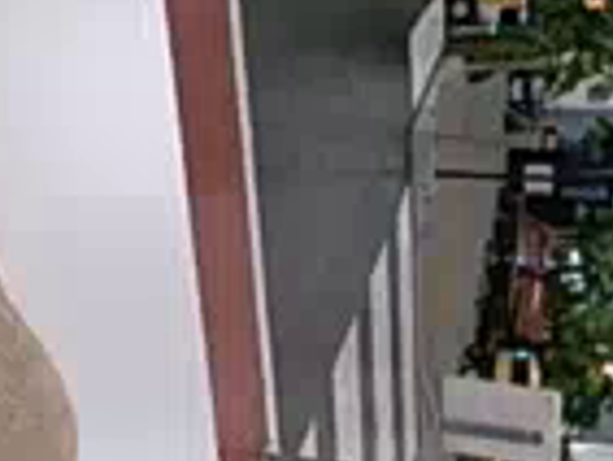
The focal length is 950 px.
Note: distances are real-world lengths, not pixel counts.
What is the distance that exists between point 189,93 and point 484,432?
5.55 metres

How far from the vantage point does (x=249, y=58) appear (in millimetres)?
3271

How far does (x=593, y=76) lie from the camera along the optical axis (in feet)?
28.96

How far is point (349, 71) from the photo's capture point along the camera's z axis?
192.46 inches

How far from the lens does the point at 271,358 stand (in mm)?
3692

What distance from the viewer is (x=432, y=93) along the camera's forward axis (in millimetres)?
7496

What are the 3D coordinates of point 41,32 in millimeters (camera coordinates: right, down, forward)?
(-113, -84, 384)

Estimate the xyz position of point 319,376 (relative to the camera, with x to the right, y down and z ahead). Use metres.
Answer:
(0.041, 0.669, 4.503)

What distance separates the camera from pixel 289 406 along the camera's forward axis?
4008 millimetres

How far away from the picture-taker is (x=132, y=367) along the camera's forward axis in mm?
480

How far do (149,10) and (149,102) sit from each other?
0.155 feet

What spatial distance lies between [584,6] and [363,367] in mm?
4902

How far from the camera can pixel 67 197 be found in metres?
0.41

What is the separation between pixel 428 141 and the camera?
6933 mm

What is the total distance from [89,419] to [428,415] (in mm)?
7507

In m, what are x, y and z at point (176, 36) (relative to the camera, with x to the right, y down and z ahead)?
(-0.370, -0.546, 2.601)

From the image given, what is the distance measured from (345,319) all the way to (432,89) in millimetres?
3107
